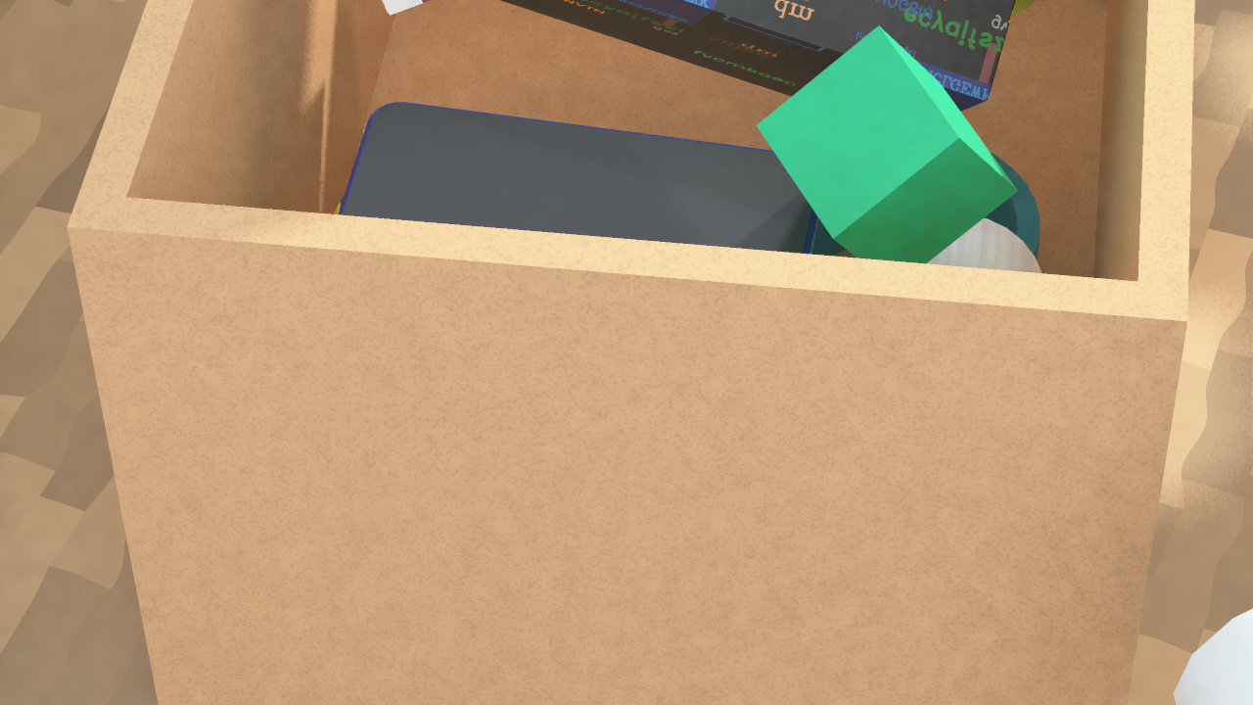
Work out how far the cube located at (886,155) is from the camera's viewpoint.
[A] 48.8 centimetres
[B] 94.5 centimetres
[B] 94.5 centimetres

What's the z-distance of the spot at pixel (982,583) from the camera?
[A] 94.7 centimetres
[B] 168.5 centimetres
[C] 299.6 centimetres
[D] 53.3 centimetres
[A] 94.7 centimetres

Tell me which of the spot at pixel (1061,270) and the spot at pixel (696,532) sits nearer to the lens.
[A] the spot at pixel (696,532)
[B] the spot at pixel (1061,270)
[A] the spot at pixel (696,532)

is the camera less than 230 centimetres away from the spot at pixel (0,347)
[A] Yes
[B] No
[A] Yes

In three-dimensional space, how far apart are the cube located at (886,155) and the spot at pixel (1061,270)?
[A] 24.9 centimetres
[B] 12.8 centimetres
[A] 24.9 centimetres

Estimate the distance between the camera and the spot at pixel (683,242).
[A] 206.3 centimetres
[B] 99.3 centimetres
[B] 99.3 centimetres

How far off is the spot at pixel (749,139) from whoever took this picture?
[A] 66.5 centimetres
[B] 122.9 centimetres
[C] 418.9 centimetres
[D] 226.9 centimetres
[B] 122.9 centimetres

